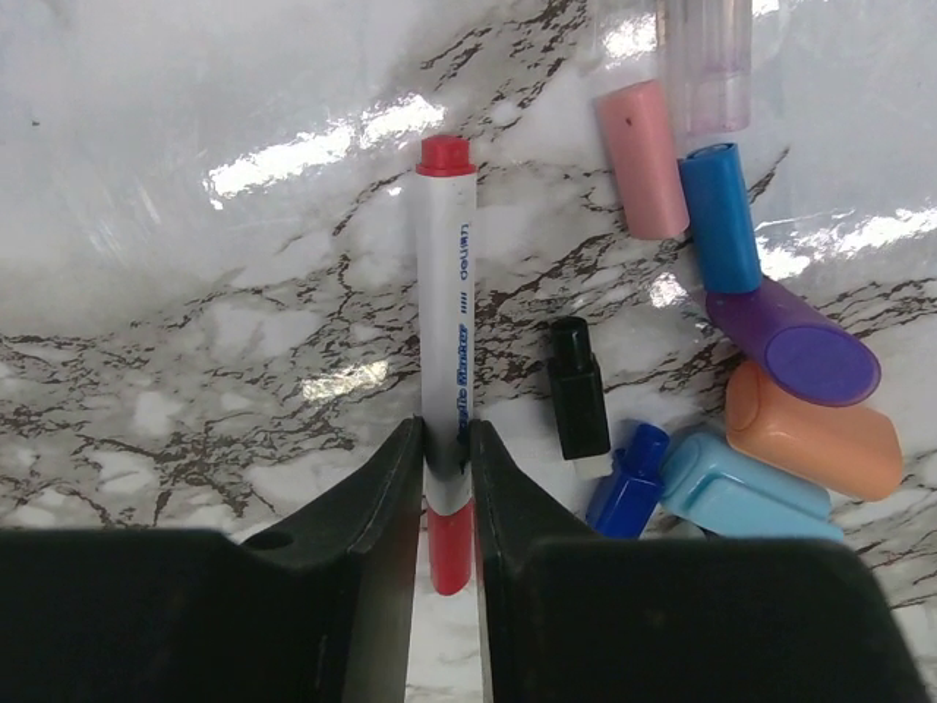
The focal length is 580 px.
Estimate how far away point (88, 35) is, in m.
0.116
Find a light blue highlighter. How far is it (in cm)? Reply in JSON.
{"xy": [737, 497], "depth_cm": 13.8}
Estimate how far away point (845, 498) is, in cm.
16.0
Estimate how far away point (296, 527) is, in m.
0.079
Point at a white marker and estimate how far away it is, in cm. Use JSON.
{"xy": [444, 216], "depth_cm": 11.2}
